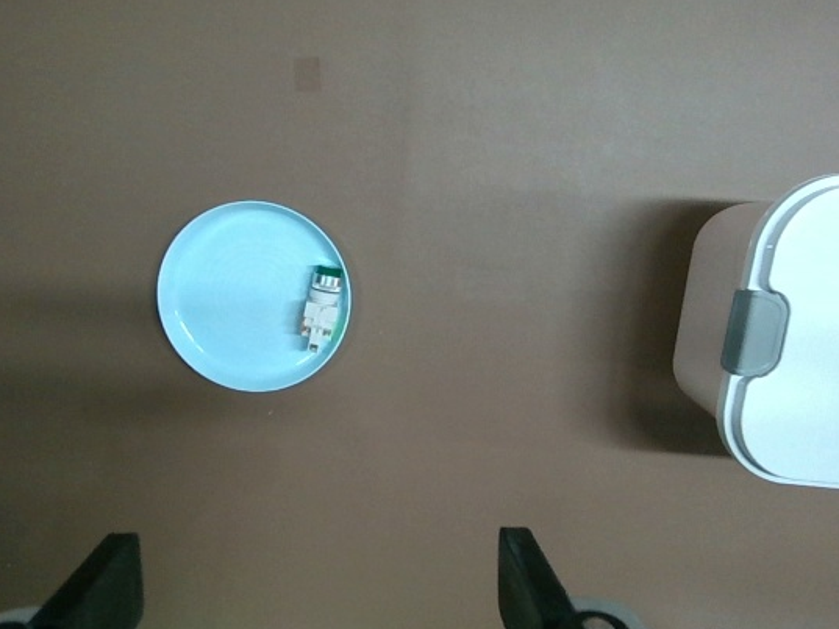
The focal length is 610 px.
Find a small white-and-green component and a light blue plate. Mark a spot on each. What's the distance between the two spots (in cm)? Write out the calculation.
Small white-and-green component: at (322, 309), depth ≈ 56.1 cm
Light blue plate: at (224, 309), depth ≈ 59.5 cm
Gap in the image plane ≈ 9.9 cm
Depth gap = 59.5 - 56.1 = 3.4 cm
Total distance = √(gap in the image plane² + depth gap²) = √(9.9² + 3.4²) = 10.5 cm
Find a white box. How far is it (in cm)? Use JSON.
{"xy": [797, 401], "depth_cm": 45.3}
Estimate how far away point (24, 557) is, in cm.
64.9
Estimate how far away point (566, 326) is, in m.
0.600
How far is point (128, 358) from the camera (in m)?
0.607
